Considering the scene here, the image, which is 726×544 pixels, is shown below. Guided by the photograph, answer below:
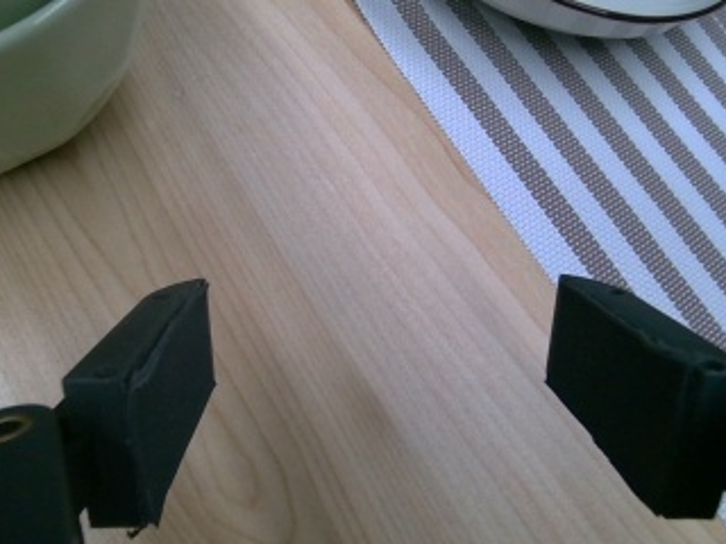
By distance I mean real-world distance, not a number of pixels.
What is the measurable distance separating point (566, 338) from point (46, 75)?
109 millimetres

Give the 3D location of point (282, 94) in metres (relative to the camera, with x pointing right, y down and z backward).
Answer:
(-0.027, -0.059, -0.162)

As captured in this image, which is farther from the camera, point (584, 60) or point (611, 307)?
point (584, 60)

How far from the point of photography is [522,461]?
145 millimetres

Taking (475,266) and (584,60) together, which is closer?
(475,266)

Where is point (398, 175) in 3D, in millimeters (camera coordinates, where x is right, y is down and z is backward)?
(11, -32, -164)

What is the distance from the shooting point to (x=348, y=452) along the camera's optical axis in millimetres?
132

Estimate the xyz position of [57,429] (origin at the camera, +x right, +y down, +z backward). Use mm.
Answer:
(-38, 19, -59)

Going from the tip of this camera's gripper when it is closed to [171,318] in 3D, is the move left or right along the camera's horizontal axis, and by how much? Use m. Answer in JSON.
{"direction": "left", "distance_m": 0.035}

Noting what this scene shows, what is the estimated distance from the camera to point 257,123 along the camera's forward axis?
15.6 centimetres

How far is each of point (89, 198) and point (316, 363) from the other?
7.8 cm

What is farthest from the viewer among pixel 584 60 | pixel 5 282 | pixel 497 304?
pixel 584 60

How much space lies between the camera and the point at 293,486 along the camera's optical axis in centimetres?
12.6

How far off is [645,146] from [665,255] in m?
0.047

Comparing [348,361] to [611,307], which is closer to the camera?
[611,307]

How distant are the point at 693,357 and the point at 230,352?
10.3cm

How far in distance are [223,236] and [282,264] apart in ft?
0.061

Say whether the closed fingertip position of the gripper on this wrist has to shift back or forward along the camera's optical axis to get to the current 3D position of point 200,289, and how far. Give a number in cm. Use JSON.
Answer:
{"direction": "back", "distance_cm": 2.4}

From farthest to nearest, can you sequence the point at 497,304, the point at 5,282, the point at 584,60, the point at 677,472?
the point at 584,60
the point at 497,304
the point at 5,282
the point at 677,472

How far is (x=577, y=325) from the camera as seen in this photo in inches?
3.54

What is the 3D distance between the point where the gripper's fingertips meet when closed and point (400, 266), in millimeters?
42

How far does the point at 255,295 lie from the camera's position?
0.138m

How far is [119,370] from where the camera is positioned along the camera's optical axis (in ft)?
0.206

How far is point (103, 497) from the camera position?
64 millimetres

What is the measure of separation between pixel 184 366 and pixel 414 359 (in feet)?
0.261

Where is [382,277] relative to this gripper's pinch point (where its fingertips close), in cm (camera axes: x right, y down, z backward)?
(0.2, -0.5, -3.8)

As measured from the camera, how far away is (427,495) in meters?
0.134
